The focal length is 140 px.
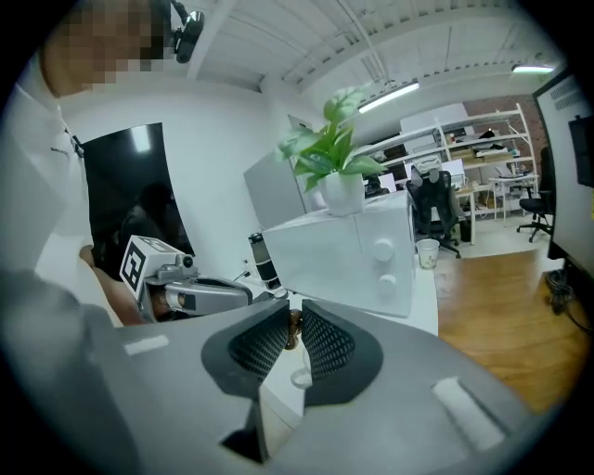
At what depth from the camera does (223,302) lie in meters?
0.148

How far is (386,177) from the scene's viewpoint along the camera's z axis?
6.808 ft

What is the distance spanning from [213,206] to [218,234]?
218 millimetres

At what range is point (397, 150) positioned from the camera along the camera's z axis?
11.710 ft

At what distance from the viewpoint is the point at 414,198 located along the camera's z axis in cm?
134.2

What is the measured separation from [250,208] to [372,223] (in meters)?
1.114

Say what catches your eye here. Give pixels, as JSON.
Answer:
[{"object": "container", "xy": [302, 379]}]

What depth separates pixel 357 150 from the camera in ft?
9.564

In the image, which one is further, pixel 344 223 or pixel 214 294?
pixel 344 223

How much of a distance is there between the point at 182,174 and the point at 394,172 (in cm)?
414.5

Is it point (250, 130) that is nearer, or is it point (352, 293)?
point (352, 293)

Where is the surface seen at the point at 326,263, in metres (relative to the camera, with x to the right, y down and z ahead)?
(0.073, 0.072, 0.353)

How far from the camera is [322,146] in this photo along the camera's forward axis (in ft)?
0.845

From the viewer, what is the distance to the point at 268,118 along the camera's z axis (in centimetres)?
136.3

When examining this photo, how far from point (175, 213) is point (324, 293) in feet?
2.253

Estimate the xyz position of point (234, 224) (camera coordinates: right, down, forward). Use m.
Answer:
(-0.514, -0.089, 1.081)

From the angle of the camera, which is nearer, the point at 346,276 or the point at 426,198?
the point at 346,276

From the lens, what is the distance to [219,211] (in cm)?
100.1
